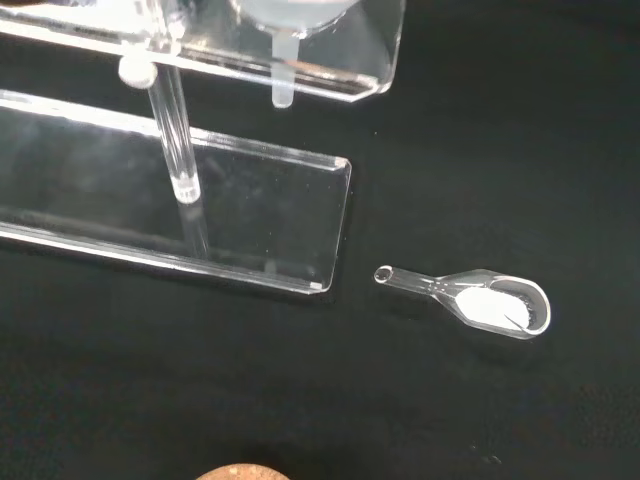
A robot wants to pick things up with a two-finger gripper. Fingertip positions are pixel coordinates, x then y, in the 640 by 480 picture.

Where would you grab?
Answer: [[480, 332], [493, 265]]

